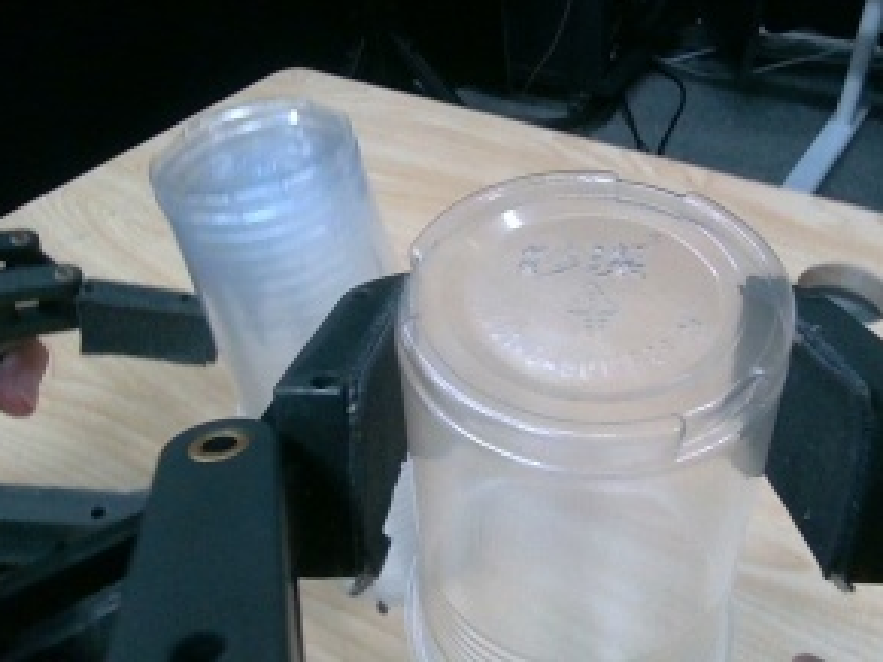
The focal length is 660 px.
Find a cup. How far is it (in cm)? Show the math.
Pixel: (596, 320)
Edge pixels: (406, 414), (771, 419)
Size in the image = sqrt((771 - 406)^2 + (419 - 414)^2) = 365 px
Actual size: about 4.4 cm
Distance = focal length * actual size / size in the image = 660 * 4.4 / 365 = 8.0 cm
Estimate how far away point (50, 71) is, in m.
0.997
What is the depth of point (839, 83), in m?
1.752
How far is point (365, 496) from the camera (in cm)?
7.5
